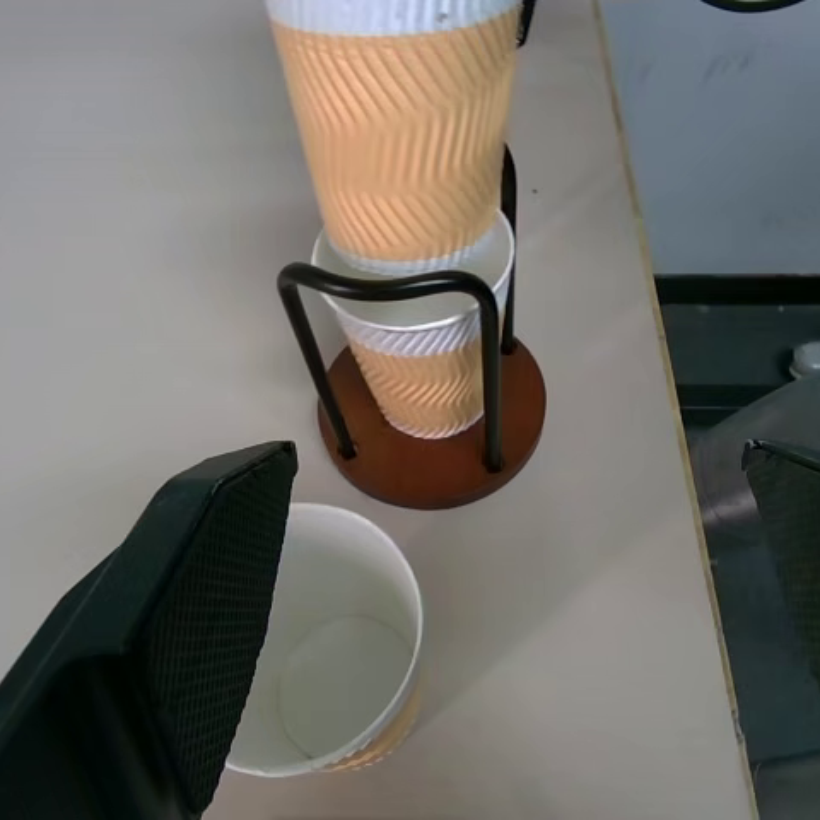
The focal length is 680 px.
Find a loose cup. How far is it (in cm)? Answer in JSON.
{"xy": [325, 663], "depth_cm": 25.0}
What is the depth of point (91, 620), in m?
0.06
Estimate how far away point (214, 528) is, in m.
0.07
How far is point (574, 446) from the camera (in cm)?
29.1
